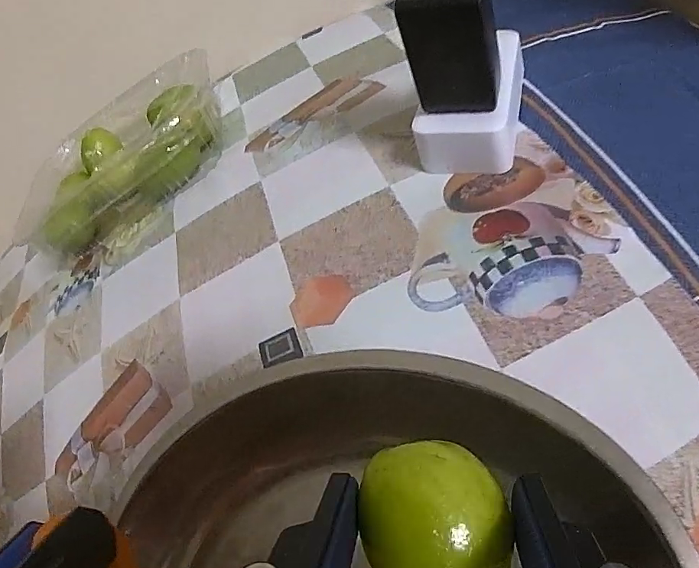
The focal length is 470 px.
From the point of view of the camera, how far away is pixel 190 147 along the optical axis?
30.2cm

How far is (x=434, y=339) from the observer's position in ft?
0.610

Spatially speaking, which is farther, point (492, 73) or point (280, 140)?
point (280, 140)

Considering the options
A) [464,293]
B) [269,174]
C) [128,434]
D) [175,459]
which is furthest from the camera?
[269,174]

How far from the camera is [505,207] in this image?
21.2 centimetres

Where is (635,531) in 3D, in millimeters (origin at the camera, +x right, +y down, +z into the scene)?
(80, 69, 101)

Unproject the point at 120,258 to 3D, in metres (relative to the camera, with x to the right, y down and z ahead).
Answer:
(-0.163, -0.024, 0.306)

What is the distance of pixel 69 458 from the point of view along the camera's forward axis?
0.750 ft

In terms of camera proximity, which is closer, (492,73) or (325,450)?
(325,450)

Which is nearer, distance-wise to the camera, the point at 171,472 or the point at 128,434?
the point at 171,472

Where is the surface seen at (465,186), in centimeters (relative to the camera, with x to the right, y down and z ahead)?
(5.7, -5.1, 23.0)

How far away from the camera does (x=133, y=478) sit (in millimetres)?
165

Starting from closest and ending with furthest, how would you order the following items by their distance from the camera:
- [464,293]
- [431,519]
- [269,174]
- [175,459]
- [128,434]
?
[431,519], [175,459], [464,293], [128,434], [269,174]

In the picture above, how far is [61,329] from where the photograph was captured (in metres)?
0.295

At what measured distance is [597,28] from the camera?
0.941ft

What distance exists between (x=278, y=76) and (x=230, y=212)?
16.1 cm

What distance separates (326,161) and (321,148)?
0.015 meters

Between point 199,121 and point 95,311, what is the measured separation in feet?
0.470

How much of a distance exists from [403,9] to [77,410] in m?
0.273

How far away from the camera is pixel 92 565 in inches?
3.97

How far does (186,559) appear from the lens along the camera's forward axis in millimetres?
166

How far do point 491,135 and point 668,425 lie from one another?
151 mm

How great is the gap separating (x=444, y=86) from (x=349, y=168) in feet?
0.258
